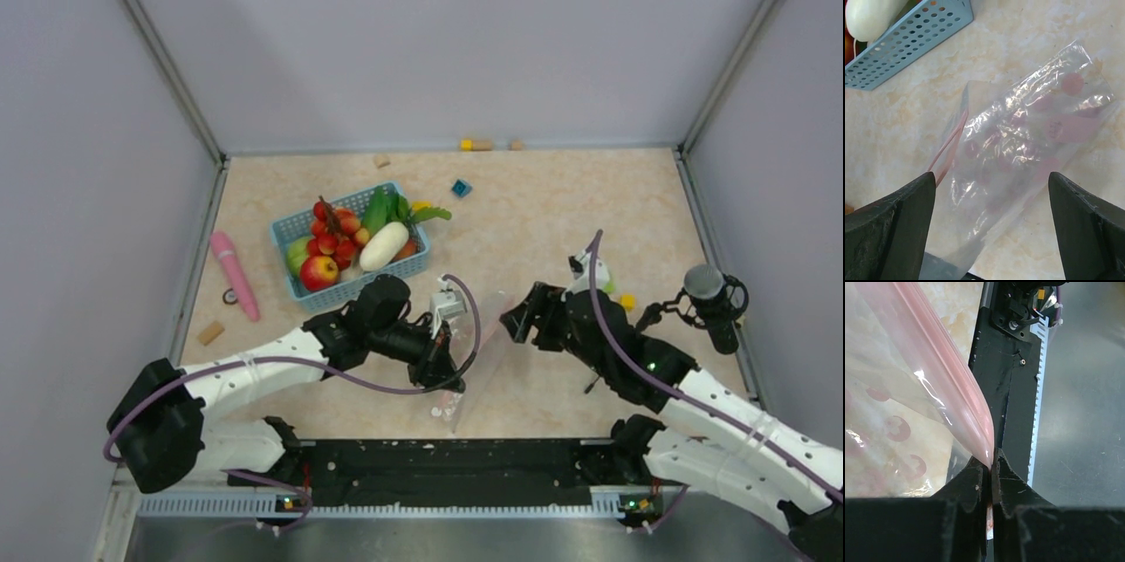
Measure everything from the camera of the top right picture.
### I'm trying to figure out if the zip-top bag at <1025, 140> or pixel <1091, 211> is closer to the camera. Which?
pixel <1091, 211>

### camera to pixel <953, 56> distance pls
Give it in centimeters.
approx. 39.2 centimetres

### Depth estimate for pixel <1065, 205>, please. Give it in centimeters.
approx. 11.2 centimetres

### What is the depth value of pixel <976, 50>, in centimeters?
approx. 36.7 centimetres

